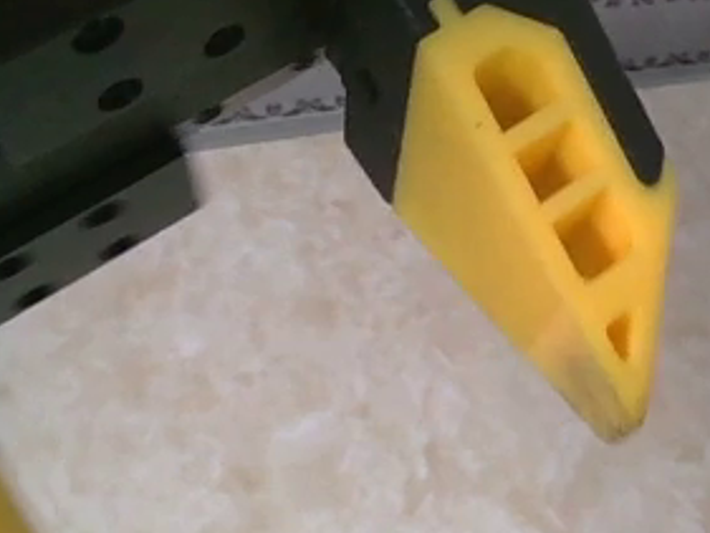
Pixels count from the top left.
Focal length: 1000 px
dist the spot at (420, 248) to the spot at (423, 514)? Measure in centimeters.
about 20.2 centimeters
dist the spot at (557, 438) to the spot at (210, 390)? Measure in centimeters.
about 22.3 centimeters
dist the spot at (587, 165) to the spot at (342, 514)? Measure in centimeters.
about 49.4 centimeters
